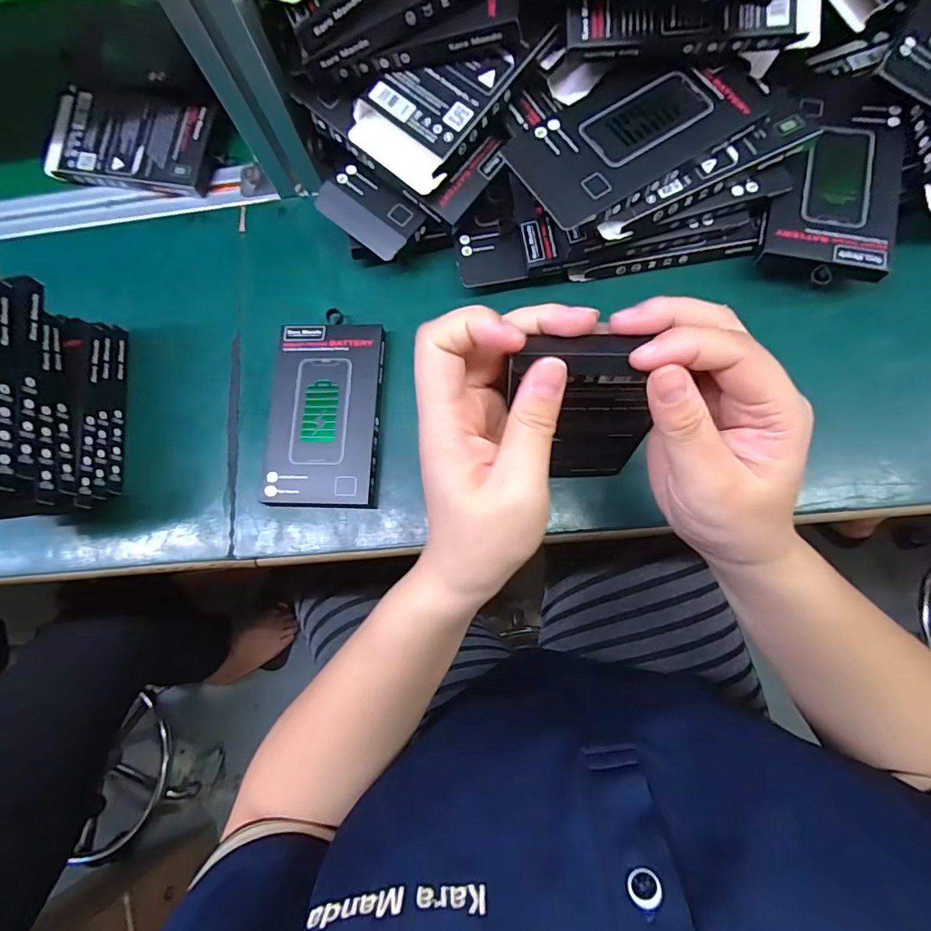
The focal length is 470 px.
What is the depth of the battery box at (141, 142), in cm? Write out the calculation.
Opposite edges: (48, 141), (216, 159)
True size ≈ 14.7 cm
Apparent size = √((216 − 48)² + (159 − 141)²) = 169 px
Distance from the camera = focal length × true size ÷ apparent size = 470 × 14.7 ÷ 169 = 40.9 cm
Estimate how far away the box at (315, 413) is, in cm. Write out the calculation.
Opposite edges: (329, 318), (315, 506)
True size ≈ 13.4 cm
Apparent size = √((329 − 315)² + (506 − 318)²) = 189 px
Distance from the camera = focal length × true size ÷ apparent size = 470 × 13.4 ÷ 189 = 33.3 cm
